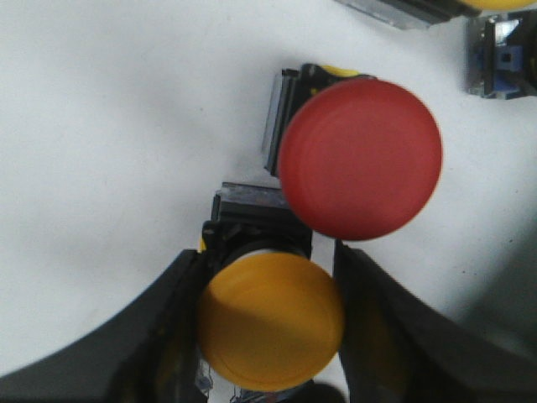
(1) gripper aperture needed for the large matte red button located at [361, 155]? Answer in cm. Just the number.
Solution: 3.7
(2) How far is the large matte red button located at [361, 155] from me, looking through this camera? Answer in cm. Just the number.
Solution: 9.4
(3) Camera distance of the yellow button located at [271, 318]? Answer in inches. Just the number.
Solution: 4.1
